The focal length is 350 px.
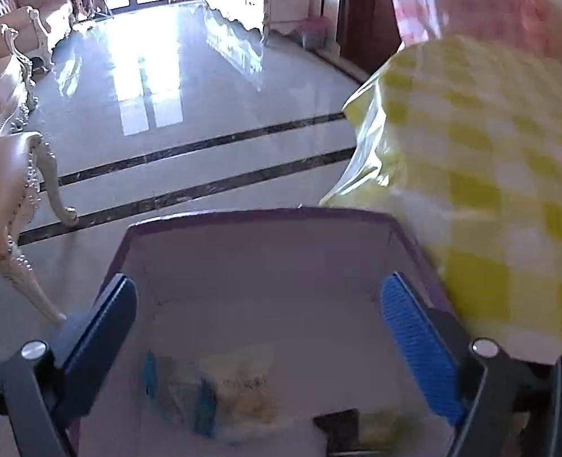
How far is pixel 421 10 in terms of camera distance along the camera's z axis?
3.387ft

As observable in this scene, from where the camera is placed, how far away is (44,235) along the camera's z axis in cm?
124.3

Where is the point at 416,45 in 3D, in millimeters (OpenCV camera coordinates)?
(302, -384, 635)

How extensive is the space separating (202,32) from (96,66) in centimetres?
115.8

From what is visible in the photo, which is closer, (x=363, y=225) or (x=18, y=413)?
(x=18, y=413)

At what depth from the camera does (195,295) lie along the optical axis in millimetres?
354

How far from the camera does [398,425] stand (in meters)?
0.262

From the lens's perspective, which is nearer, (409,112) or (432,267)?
(432,267)

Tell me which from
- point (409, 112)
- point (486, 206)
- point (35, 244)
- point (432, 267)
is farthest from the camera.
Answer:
point (35, 244)

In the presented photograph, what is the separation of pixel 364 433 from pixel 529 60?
3.354ft

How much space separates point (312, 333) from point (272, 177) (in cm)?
128.2

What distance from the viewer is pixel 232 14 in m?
3.133

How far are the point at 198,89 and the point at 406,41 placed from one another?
1.470m

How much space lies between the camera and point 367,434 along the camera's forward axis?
25.8 cm

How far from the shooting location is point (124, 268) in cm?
28.7

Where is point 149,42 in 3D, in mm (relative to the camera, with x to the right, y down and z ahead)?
(-1289, -1801, 2873)

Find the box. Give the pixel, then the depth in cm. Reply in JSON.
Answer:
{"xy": [262, 226], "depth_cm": 31.9}

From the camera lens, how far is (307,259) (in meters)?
0.338
